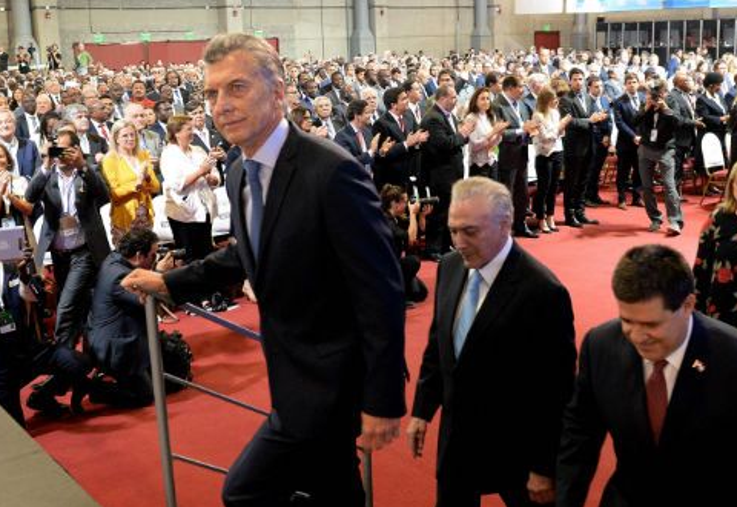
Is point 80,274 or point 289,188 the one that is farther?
point 80,274

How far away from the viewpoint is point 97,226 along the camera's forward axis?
21.2ft

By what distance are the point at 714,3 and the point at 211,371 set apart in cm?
2125

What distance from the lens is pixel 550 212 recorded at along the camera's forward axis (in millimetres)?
10522

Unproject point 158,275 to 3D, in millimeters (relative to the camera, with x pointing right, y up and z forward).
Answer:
(-638, -68, 2789)

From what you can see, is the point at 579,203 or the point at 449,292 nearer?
the point at 449,292

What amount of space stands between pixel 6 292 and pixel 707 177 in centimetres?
958

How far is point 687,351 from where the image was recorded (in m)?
2.31

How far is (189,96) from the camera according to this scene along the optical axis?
17.0 m

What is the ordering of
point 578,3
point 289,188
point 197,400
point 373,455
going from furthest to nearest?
point 578,3, point 197,400, point 373,455, point 289,188

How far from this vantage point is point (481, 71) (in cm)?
2139

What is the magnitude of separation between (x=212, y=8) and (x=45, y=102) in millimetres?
21753

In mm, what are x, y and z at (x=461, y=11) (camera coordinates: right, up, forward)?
(3686, 9613, 37165)

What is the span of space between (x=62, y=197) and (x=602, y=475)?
4.06 meters

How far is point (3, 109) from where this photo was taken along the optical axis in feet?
28.5

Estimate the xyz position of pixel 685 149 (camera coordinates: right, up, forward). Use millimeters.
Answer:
(3791, 1236, 11185)

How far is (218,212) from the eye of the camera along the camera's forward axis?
8204 millimetres

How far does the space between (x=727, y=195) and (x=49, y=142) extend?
5021mm

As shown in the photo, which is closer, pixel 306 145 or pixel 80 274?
pixel 306 145

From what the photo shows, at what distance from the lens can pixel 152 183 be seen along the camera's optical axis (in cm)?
732

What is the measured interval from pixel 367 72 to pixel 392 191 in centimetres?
1187

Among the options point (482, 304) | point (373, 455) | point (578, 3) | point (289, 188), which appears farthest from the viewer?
point (578, 3)

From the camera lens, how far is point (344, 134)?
9.13 meters
